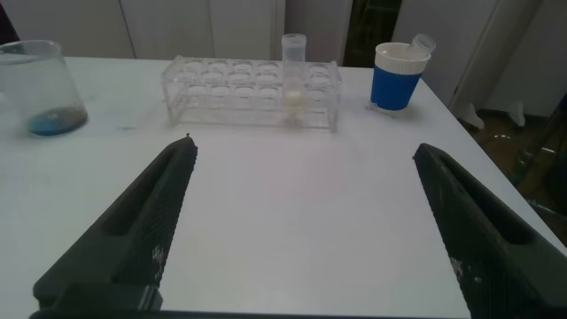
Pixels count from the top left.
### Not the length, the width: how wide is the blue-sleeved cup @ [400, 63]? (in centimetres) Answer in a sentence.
A grasp on the blue-sleeved cup @ [400, 63] requires a jaw opening of about 6.6 cm.

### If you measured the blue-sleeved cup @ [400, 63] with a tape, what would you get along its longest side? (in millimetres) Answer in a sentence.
The true length of the blue-sleeved cup @ [400, 63], not its pixel size, is 103 mm.

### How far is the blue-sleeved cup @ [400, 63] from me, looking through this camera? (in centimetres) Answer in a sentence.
The blue-sleeved cup @ [400, 63] sits 39.7 cm from the camera.

